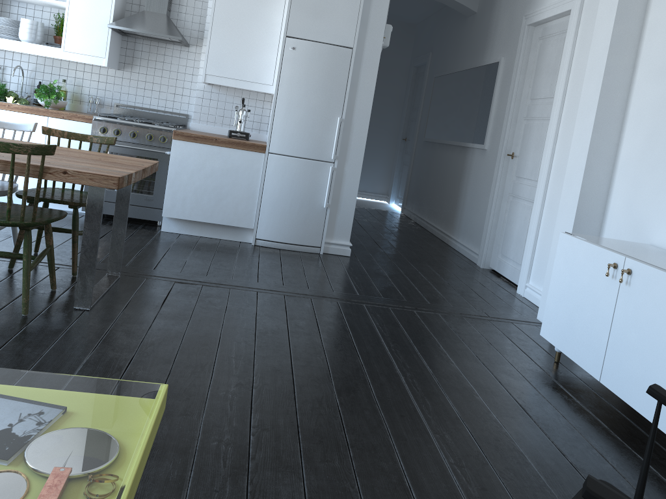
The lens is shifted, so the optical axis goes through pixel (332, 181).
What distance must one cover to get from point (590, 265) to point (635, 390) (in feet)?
2.15

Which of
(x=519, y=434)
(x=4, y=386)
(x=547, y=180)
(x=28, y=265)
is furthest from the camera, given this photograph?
(x=4, y=386)

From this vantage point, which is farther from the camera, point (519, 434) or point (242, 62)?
point (242, 62)

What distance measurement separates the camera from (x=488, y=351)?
3.24 meters

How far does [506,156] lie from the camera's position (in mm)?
5486

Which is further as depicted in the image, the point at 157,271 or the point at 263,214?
the point at 263,214

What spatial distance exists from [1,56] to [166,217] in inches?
89.4

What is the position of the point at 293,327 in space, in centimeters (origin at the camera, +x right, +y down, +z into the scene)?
(-22, 80, 313)

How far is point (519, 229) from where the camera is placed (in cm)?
507

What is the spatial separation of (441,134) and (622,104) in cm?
378

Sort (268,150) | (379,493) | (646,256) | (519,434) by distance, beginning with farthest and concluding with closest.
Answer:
(268,150) > (646,256) > (519,434) > (379,493)

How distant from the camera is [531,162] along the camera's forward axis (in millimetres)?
5039

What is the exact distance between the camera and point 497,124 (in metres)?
5.78

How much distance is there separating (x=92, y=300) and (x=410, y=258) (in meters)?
3.18

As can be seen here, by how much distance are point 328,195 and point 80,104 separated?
2583 mm

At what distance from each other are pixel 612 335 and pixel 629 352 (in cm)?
14

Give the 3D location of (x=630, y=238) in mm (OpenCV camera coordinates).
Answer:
(1822, 352, 3506)

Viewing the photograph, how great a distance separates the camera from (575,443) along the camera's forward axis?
7.62ft

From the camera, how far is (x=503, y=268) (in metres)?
5.29

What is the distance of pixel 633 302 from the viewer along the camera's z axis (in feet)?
8.41

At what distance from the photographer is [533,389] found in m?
2.81

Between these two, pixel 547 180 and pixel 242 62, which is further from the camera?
pixel 242 62

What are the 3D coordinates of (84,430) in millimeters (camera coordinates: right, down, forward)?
(-3402, 3411, 7832)
